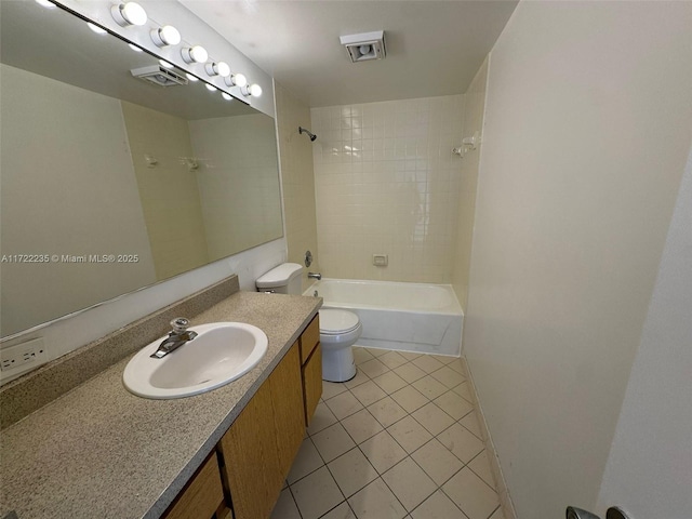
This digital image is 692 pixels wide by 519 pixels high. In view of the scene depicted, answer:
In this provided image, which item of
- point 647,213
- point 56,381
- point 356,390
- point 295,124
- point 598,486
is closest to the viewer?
point 647,213

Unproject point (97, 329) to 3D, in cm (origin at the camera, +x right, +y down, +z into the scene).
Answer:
(-82, 23, 85)

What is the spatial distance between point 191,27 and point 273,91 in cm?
73

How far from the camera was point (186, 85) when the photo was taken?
1.22 metres

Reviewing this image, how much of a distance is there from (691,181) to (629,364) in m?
0.34

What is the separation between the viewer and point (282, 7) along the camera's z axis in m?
1.16

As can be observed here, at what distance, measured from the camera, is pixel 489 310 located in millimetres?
1471

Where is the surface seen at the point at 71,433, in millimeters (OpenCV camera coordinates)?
(-656, 415, 618)

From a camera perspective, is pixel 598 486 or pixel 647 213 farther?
pixel 598 486

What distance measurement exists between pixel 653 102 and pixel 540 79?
60 centimetres

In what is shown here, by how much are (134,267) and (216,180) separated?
2.16 ft

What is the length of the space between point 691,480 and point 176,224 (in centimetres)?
155

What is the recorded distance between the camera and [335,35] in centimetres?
138

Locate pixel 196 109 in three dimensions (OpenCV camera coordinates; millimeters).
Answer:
(-743, -743, 1281)

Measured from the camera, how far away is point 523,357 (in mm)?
1008

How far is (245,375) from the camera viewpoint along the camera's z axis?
0.80 metres

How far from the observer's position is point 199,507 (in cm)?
60

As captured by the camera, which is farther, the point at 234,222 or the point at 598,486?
the point at 234,222

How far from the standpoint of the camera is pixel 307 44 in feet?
4.83

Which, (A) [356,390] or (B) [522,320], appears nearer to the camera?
(B) [522,320]

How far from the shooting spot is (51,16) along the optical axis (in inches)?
30.2

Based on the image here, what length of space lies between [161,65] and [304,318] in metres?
1.24

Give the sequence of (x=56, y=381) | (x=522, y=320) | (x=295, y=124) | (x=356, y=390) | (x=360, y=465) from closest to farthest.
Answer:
1. (x=56, y=381)
2. (x=522, y=320)
3. (x=360, y=465)
4. (x=356, y=390)
5. (x=295, y=124)
